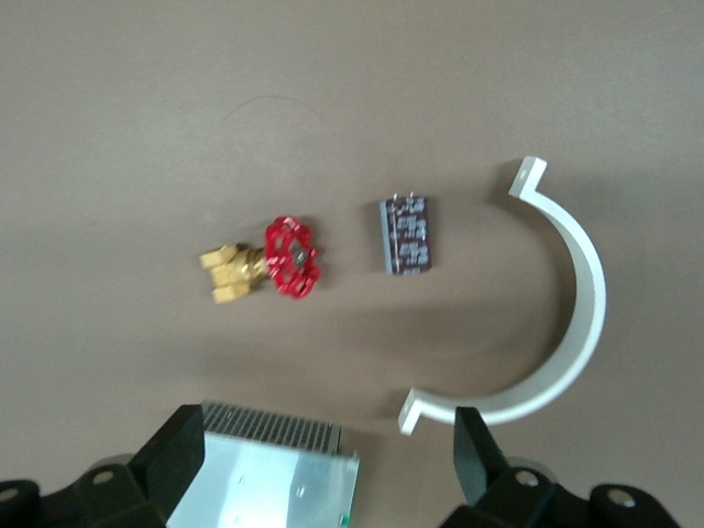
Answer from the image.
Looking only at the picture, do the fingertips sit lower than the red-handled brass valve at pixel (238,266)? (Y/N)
Y.

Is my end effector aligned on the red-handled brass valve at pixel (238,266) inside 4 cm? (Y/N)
N

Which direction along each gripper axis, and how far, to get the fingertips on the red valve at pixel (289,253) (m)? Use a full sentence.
It's 0.029 m left, 0.063 m up and 0.093 m forward in the gripper's frame.

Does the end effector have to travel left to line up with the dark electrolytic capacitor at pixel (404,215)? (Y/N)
N

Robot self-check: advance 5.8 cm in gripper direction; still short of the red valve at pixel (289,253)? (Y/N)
Y

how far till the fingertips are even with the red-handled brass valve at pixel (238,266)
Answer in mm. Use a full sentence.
The fingertips would come level with the red-handled brass valve at pixel (238,266) after a forward move of 112 mm.

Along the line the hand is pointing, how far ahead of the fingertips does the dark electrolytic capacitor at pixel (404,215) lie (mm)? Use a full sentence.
For the fingertips to be even with the dark electrolytic capacitor at pixel (404,215), the arm must advance 101 mm.

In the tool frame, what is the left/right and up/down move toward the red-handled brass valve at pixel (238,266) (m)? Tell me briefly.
Shift 0.065 m left and 0.054 m up.

